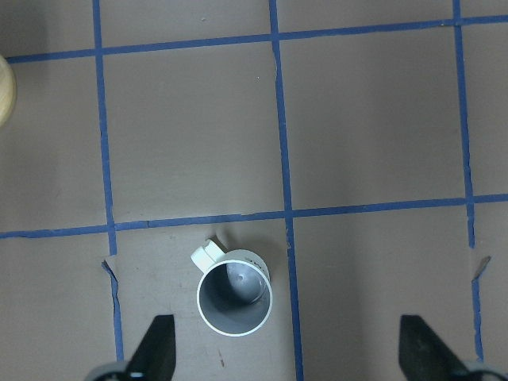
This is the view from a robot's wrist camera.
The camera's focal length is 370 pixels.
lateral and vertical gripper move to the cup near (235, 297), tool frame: 2 inches to the left, then 5 inches down.
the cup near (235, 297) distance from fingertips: 14 inches.
